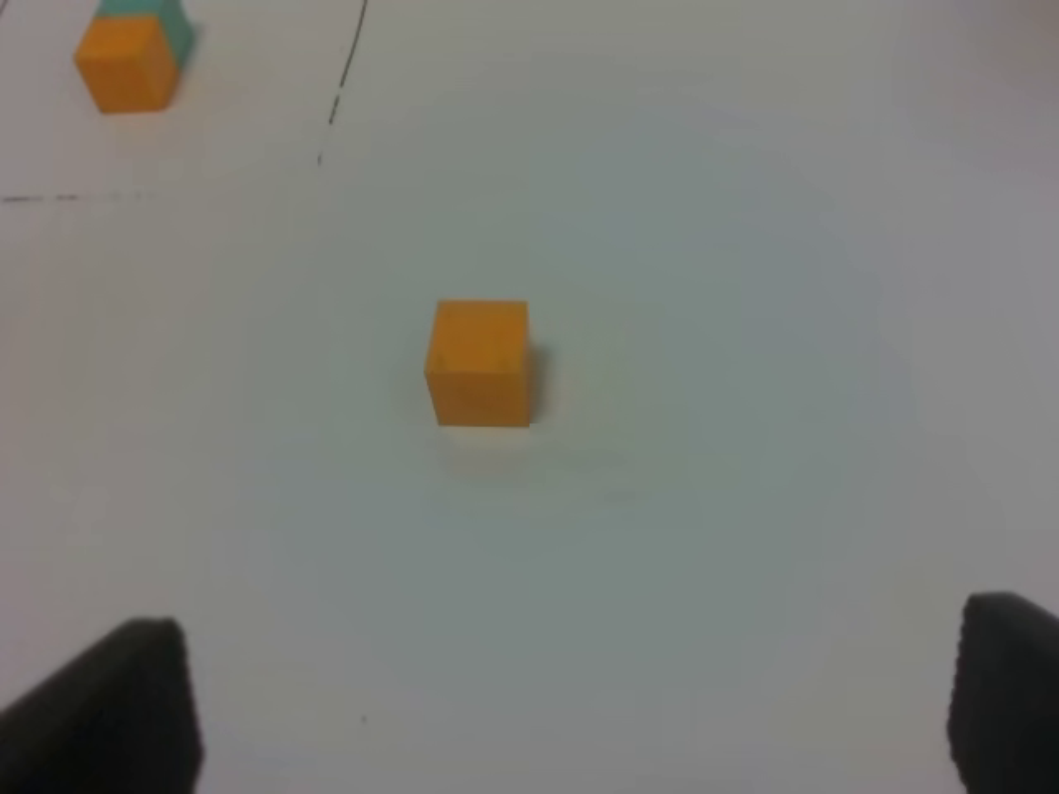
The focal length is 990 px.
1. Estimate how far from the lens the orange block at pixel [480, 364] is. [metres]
0.409m.
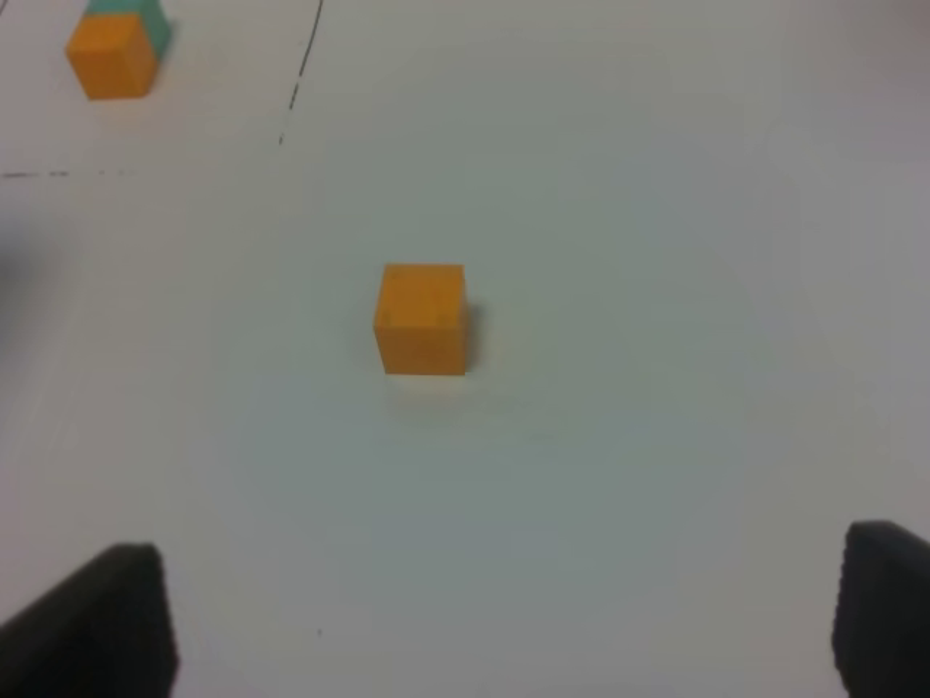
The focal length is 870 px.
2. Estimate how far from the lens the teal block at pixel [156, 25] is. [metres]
0.619m.
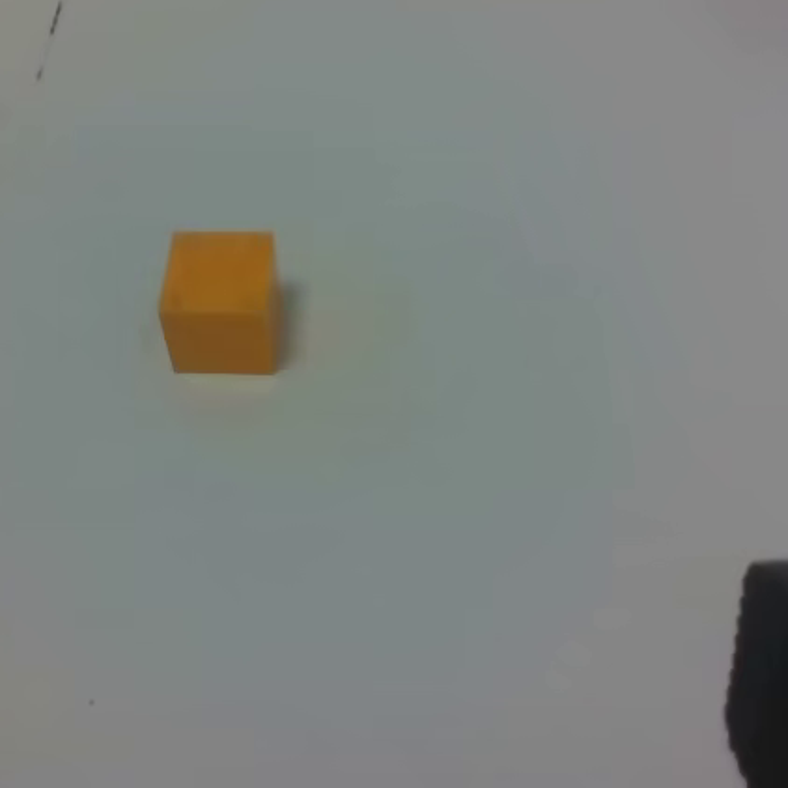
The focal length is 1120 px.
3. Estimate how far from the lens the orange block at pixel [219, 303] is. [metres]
0.410m.
